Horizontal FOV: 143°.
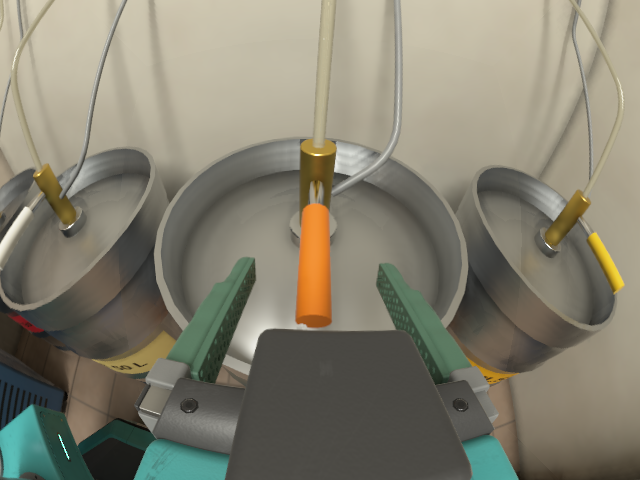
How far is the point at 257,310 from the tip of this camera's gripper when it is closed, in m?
0.138

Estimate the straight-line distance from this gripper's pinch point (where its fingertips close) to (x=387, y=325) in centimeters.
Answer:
15.5

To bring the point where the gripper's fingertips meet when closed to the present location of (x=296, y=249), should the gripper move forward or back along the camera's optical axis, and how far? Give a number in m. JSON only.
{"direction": "forward", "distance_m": 0.152}

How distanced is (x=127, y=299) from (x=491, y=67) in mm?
801

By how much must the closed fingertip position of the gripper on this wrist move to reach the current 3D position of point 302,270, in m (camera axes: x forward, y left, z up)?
(0.010, 0.010, 0.000)

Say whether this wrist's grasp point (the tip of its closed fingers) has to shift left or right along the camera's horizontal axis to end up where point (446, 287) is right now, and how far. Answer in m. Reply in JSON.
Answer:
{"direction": "right", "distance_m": 0.160}

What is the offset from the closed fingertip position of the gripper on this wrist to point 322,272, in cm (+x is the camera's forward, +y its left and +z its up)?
(0.7, -0.4, -0.1)

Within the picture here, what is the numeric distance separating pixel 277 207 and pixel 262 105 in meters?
0.265

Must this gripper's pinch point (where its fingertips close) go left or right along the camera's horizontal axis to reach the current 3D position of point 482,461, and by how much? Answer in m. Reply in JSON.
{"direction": "right", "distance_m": 0.037}

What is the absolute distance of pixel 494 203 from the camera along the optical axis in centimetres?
44.3

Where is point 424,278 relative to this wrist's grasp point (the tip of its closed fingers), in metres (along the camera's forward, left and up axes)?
(0.157, -0.143, -0.031)

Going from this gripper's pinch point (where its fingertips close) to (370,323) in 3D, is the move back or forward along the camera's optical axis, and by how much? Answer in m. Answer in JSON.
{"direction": "forward", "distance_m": 0.107}

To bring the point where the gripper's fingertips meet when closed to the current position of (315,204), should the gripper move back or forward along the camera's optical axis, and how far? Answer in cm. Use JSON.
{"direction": "forward", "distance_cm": 4.9}

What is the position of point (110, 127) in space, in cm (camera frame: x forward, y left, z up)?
(46.7, 54.7, 29.4)

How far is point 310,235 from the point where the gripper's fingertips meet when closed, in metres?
0.037

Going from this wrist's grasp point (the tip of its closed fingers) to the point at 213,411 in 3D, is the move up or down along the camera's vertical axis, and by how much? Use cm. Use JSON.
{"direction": "down", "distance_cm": 1.9}

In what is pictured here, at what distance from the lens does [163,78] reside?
402mm

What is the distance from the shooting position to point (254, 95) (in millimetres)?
459

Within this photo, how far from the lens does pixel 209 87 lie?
17.15 inches

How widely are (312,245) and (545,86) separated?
0.691 m
